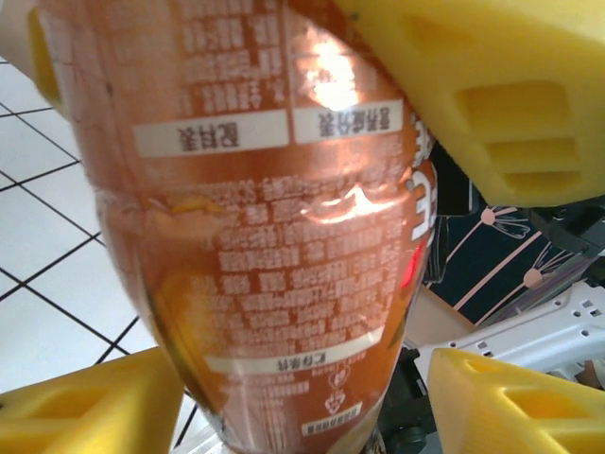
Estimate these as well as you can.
Would you say pixel <502, 224> or pixel <24, 179> is farther from the camera?

pixel <502, 224>

Report the depth value at pixel <172, 303>. [inches] Round it. Say it as you would aloud.

two inches

Pixel <87, 207> — depth? [inches] Round it. Say it as you would aloud.

eighteen inches

